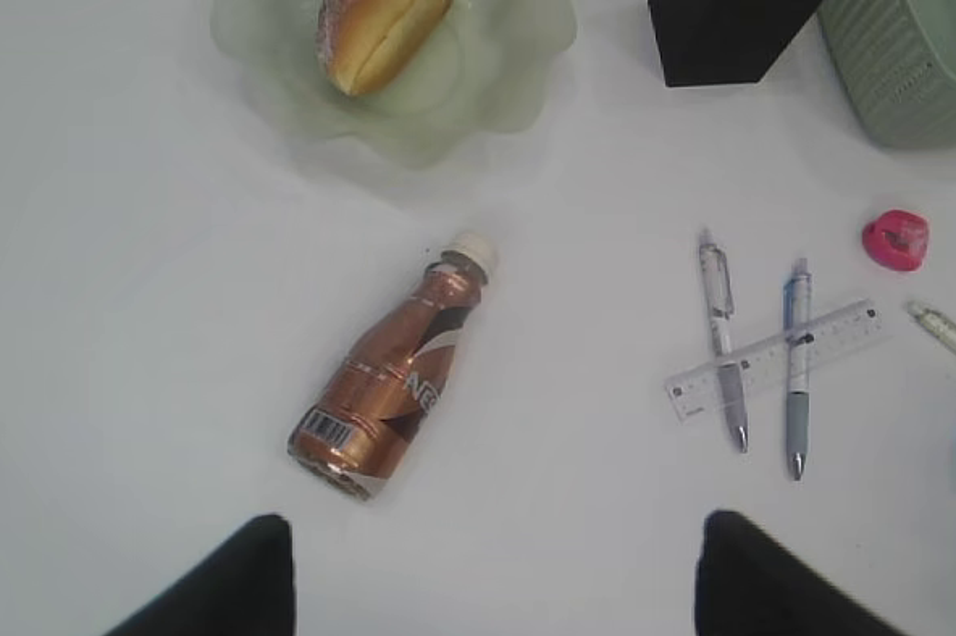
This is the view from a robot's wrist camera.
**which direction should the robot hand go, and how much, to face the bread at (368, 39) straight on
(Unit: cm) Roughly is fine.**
7 to the left, then 8 up

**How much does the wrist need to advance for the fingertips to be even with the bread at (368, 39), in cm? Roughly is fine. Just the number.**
41

